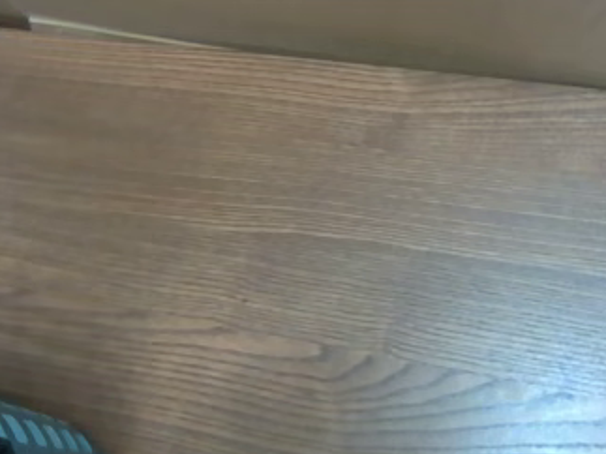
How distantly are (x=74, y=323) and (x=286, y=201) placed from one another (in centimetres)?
20.6

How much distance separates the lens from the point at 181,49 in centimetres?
60.1

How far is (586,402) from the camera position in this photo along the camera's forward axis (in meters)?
0.42

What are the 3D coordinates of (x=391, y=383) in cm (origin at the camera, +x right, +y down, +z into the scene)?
(6.7, 11.9, 45.5)

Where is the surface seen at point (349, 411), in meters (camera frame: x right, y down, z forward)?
(0.036, 0.140, 0.453)

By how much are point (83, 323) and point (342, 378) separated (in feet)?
0.73

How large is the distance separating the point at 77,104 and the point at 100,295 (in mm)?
195

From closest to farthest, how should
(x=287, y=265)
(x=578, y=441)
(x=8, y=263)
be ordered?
1. (x=578, y=441)
2. (x=287, y=265)
3. (x=8, y=263)

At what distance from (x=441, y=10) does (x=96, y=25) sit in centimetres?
36.9

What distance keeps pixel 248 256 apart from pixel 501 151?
0.23 metres

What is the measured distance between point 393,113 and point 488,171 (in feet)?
0.32

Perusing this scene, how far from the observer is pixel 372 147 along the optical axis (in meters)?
0.53

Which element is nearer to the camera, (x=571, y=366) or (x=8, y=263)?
(x=571, y=366)

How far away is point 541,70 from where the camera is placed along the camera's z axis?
1.712ft

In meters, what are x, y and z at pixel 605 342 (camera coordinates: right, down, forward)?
(0.225, 0.086, 0.437)

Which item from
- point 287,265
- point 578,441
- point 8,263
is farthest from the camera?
point 8,263

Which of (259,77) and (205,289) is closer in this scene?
(205,289)

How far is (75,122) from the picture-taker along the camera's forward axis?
59.2 cm

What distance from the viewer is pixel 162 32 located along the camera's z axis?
0.64 metres

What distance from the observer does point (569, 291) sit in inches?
17.92

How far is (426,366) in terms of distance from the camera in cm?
45.4

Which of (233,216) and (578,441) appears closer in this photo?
(578,441)

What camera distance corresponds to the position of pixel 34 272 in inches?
21.35
